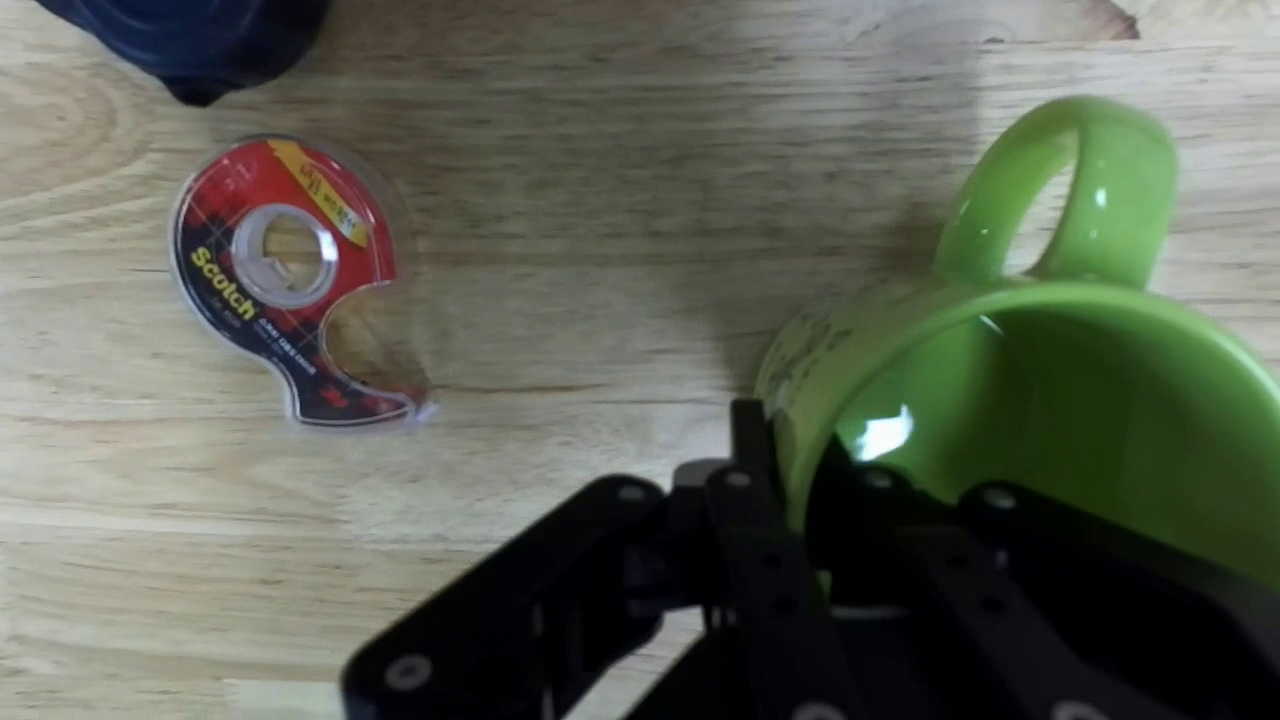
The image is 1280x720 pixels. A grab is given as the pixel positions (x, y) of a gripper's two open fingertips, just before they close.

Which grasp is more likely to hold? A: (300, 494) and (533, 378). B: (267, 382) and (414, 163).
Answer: B

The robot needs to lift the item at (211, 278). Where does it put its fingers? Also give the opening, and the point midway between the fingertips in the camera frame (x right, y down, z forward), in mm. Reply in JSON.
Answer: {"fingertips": [[214, 354], [453, 229]], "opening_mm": 86, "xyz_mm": [-94, -21, 219]}

